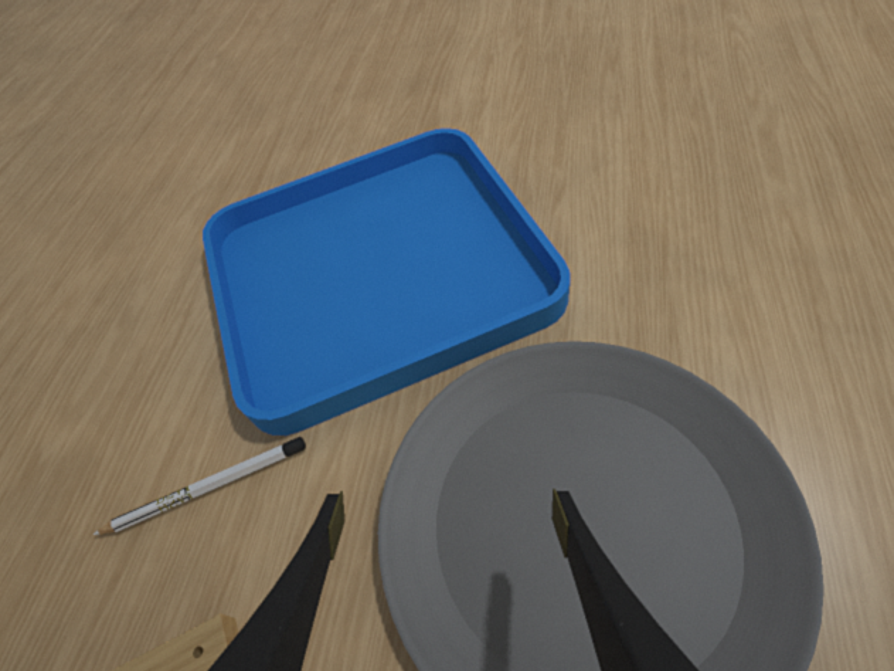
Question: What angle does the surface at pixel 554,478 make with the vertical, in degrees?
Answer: 90

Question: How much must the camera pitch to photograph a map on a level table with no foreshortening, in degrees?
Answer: 35

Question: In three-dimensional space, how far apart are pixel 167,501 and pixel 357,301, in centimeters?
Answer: 13.6

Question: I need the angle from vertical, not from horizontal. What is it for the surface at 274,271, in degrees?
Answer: 90

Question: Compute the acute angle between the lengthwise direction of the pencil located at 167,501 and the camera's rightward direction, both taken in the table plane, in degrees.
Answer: 23

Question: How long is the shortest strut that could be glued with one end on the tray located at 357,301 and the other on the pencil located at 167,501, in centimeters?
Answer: 0.5

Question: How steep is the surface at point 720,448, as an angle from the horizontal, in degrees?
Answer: 22

